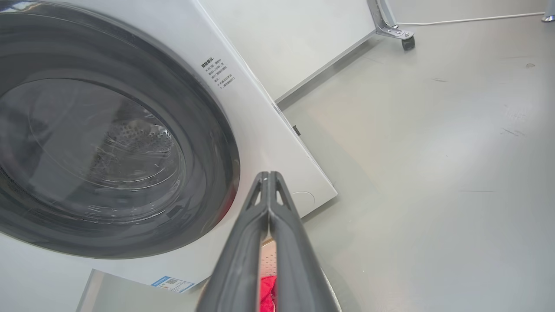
the spot at pixel [106, 96] to the spot at pixel [138, 154] straight line (mm): 130
deeper object, the spot at pixel [105, 147] vs the spot at pixel [106, 96]: spot at pixel [105, 147]
distance from camera to the spot at pixel [71, 226] (mm): 429
